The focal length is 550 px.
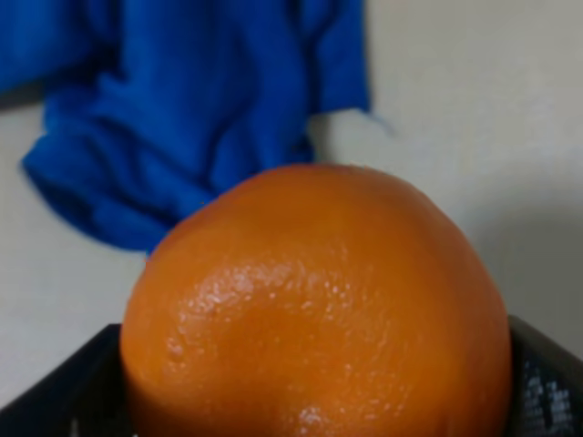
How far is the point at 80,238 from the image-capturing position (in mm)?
264

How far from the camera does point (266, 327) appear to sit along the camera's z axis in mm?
80

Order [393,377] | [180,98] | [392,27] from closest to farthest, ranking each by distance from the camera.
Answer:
1. [393,377]
2. [180,98]
3. [392,27]

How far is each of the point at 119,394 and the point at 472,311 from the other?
0.06 meters

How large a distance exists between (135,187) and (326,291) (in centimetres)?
16.1

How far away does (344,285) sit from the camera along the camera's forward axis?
7.8cm

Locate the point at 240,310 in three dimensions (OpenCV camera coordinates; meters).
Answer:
(-0.008, 0.013, 0.080)

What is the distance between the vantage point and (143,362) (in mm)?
85

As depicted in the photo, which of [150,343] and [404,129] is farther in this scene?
[404,129]

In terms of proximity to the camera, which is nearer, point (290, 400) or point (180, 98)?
point (290, 400)

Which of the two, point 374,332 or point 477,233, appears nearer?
point 374,332

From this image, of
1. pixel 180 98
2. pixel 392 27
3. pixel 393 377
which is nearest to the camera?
pixel 393 377

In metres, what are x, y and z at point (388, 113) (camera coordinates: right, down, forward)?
(0.043, -0.048, 0.250)

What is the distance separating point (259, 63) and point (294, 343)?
16.7cm

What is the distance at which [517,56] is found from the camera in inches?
9.63

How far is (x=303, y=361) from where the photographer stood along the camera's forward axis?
0.08m

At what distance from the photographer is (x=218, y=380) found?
0.268 ft

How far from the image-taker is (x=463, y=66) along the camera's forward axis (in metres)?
0.25

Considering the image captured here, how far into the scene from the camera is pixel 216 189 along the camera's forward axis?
217mm

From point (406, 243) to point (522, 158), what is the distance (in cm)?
19.0

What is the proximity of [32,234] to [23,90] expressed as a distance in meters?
0.07

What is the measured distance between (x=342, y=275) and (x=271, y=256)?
0.035 feet

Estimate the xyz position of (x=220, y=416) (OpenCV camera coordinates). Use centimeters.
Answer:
(-1.1, 2.9, 8.2)
